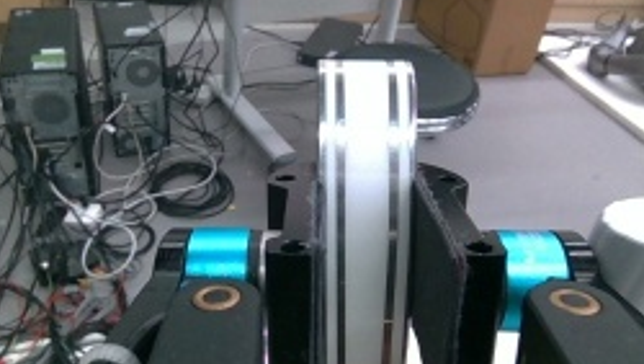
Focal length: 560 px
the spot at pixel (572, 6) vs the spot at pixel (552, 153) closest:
the spot at pixel (552, 153)
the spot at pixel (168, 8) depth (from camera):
8.3 ft
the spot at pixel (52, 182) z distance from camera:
4.4 ft
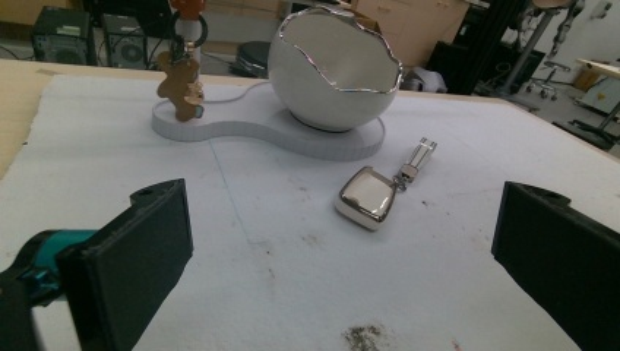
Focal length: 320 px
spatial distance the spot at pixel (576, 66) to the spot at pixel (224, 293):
15.8 ft
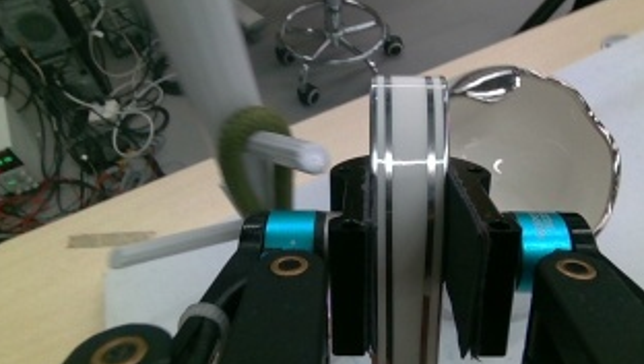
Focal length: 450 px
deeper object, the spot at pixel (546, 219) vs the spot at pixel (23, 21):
the spot at pixel (23, 21)
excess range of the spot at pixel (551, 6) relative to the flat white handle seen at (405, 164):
4.1 ft
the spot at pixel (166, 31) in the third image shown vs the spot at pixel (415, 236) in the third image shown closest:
the spot at pixel (415, 236) in the third image shown
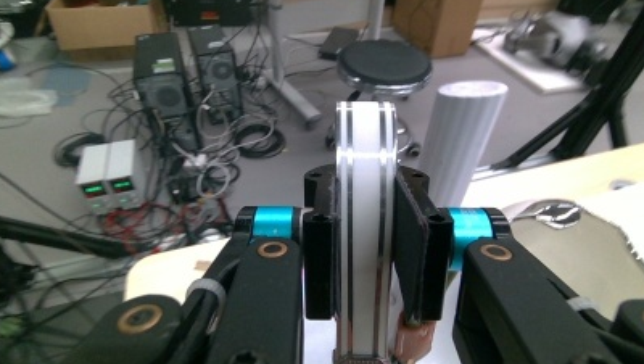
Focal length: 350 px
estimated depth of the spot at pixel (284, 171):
4.7 ft
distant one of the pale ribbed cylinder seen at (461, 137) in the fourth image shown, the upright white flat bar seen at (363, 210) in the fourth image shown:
the pale ribbed cylinder
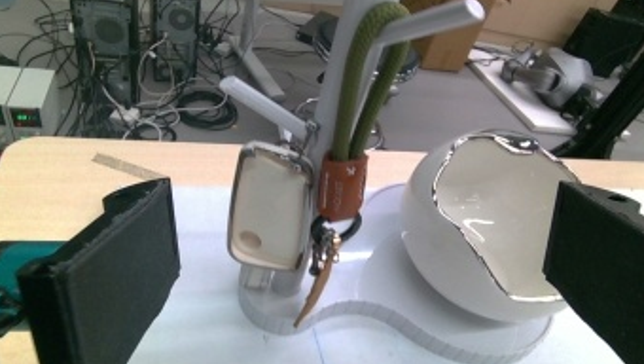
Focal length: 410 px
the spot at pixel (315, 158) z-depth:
0.6 ft
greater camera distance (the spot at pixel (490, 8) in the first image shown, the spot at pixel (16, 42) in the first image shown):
the spot at pixel (490, 8) in the first image shown
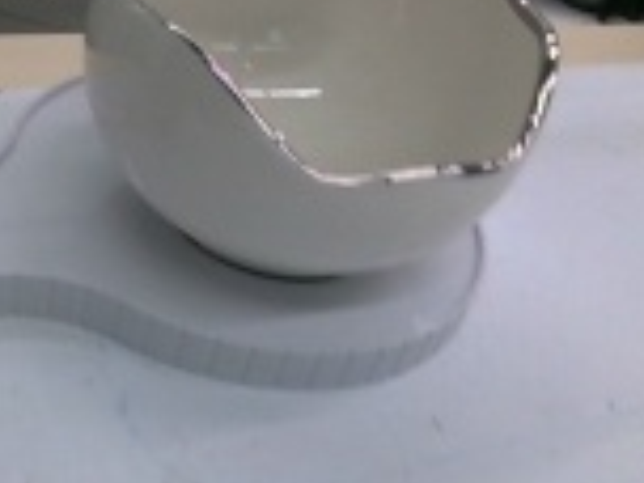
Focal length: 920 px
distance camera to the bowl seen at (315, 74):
1.1 ft
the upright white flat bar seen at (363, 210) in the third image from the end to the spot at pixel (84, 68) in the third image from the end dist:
8.1 ft
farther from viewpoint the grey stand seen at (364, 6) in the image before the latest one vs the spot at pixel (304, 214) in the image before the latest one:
the spot at pixel (304, 214) in the image before the latest one
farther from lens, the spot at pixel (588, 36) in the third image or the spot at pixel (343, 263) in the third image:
the spot at pixel (588, 36) in the third image
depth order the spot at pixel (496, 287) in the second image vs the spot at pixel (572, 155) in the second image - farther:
the spot at pixel (572, 155) in the second image
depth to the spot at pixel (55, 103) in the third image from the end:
5.7 ft
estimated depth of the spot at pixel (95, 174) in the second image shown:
0.7 ft
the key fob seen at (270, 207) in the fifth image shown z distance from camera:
0.7 ft
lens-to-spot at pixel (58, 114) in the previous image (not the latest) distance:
4.1 ft
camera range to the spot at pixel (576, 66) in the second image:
11.8 ft
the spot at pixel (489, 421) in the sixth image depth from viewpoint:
0.9 ft
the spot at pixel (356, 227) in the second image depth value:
0.8 ft
